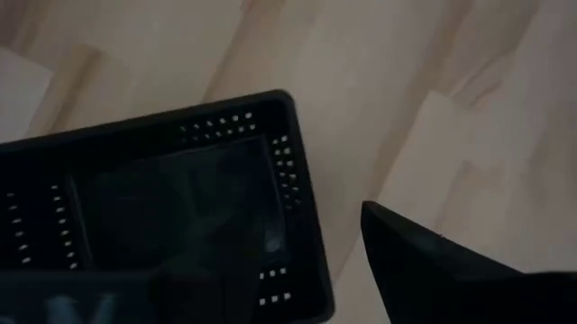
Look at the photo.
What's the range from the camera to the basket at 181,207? 190 millimetres.
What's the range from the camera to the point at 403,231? 79 millimetres.
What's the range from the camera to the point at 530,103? 215 millimetres.
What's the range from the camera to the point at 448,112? 209 millimetres.
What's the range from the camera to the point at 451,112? 209 millimetres.
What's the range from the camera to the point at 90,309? 34 millimetres.
